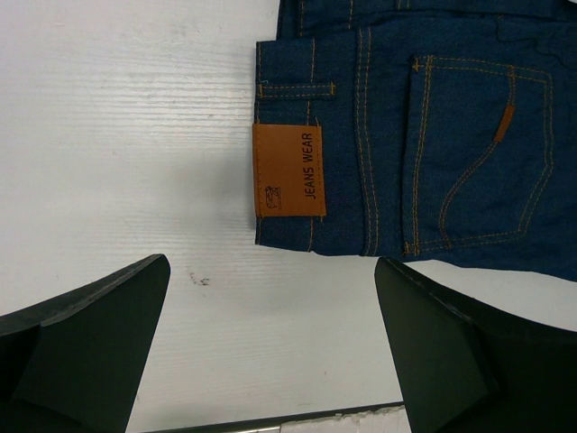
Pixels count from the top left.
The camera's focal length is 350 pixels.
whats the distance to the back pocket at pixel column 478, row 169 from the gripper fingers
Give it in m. Approximately 0.236m.
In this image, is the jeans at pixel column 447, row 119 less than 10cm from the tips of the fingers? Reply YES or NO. NO
